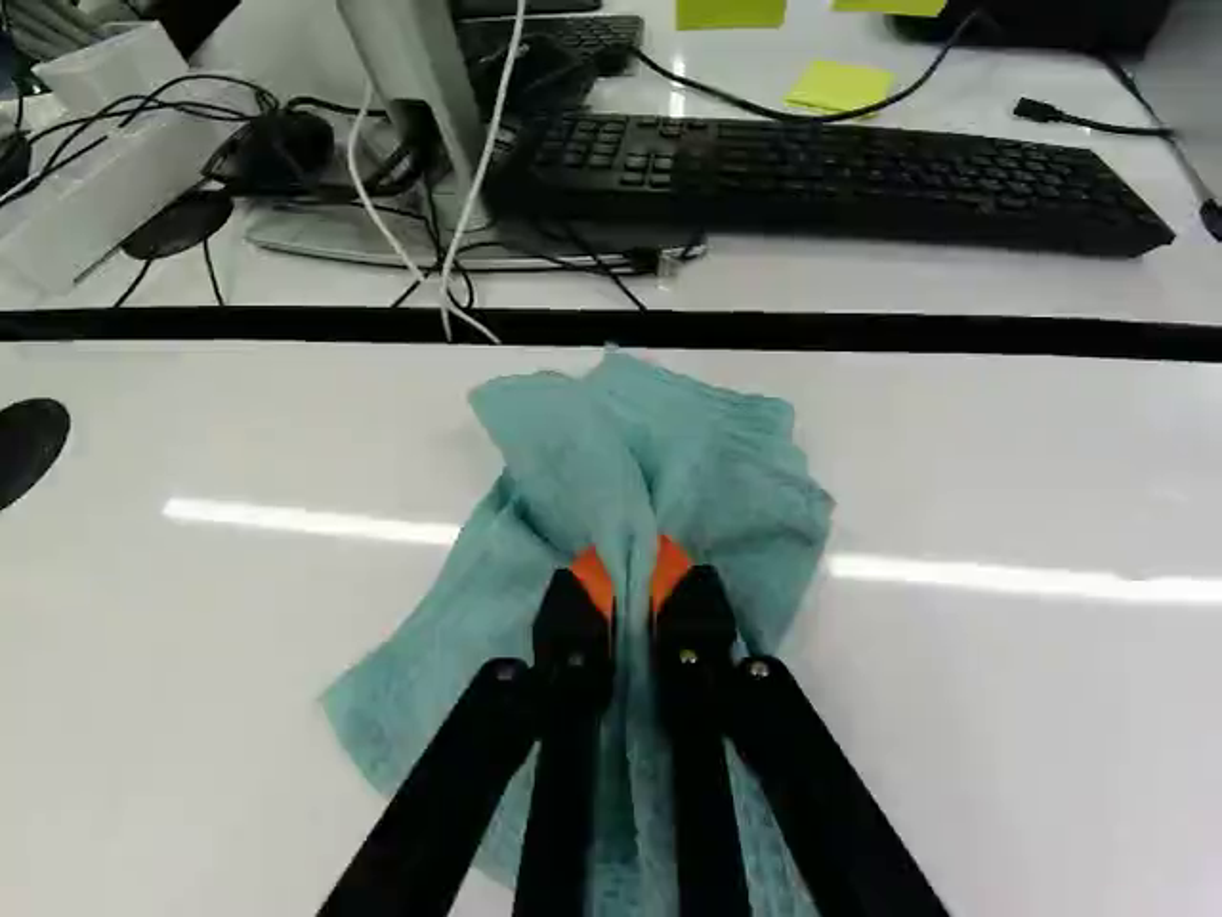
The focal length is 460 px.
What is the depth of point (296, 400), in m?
0.270
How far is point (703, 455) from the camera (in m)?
0.191
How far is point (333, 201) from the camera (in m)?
0.311
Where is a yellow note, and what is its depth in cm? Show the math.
Position in the image: (833, 86)
Opposite edges: (799, 82), (886, 94)
Apparent span = sqrt((886 - 799)**2 + (94 - 82)**2) = 88 px
Actual span ~ 7.8 cm
Distance = focal length * actual span / apparent span = 460 * 7.8 / 88 = 40.8 cm
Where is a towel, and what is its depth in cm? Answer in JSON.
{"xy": [625, 453], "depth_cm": 17.1}
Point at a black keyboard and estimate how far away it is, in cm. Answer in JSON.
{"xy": [881, 182], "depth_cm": 29.4}
